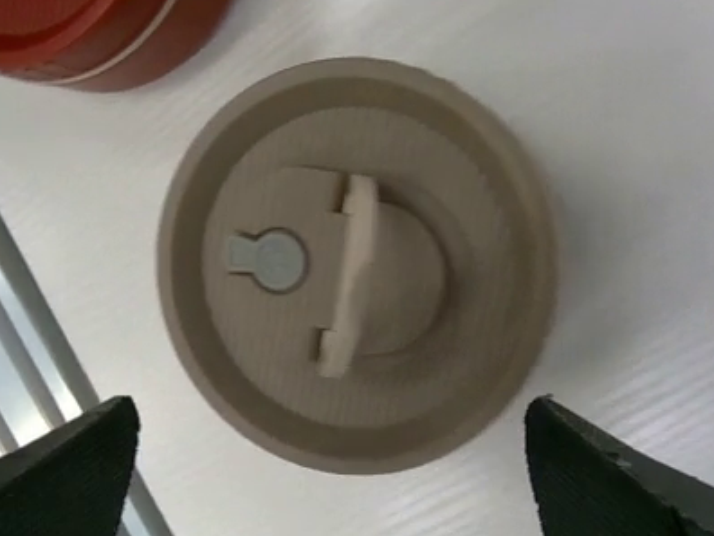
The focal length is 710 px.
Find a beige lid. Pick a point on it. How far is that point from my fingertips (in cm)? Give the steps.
Where the fingertips would meet: pixel (326, 410), depth ≈ 14.9 cm
Beige lid: pixel (357, 277), depth ≈ 18.4 cm
Forward = object depth - fingertip depth = 18.4 - 14.9 = 3.5 cm
Right of the fingertips ≈ 0.7 cm
Down from the fingertips ≈ -3.0 cm
Total distance = √(forward² + right² + down²) = √(3.5² + 0.7² + (-3.0)²) = 4.7 cm
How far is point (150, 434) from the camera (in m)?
0.29
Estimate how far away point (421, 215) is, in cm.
19.2
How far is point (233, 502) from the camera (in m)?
0.29
